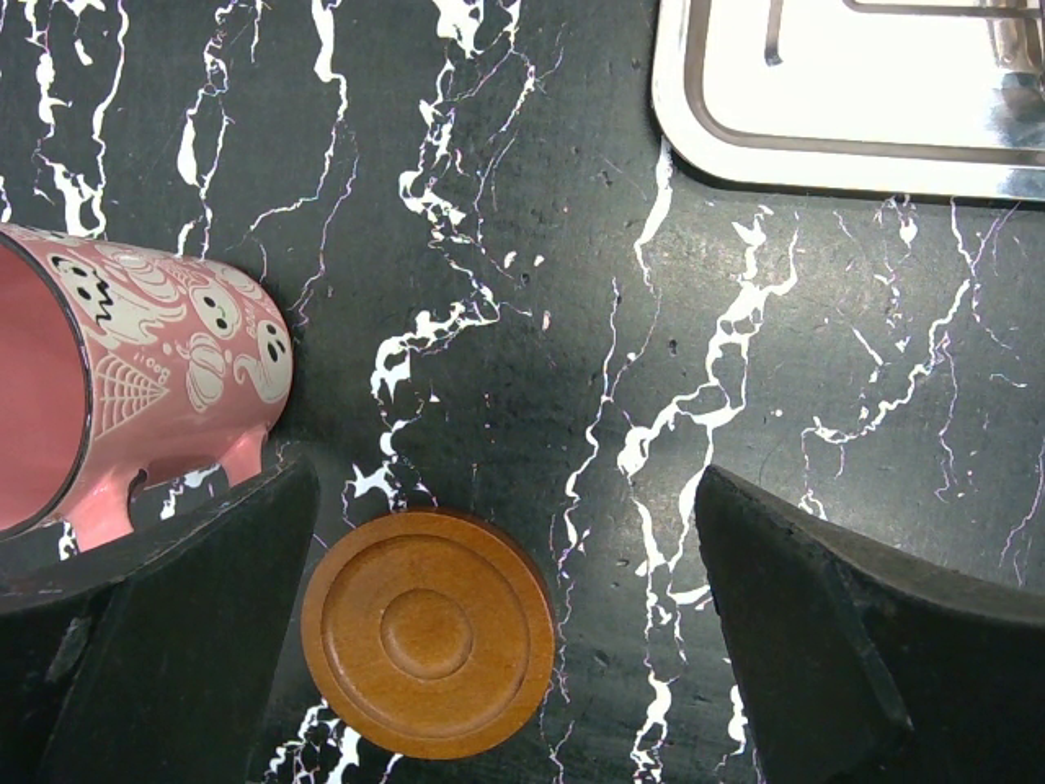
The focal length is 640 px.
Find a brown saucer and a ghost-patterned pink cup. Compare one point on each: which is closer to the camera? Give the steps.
Brown saucer: at (430, 636), depth ~ 27.3 cm
Ghost-patterned pink cup: at (147, 363), depth ~ 17.7 cm
Depths: 17.7 < 27.3
Closer: ghost-patterned pink cup
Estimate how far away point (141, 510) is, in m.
0.291
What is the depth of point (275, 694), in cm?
29.2
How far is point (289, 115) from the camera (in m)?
0.263
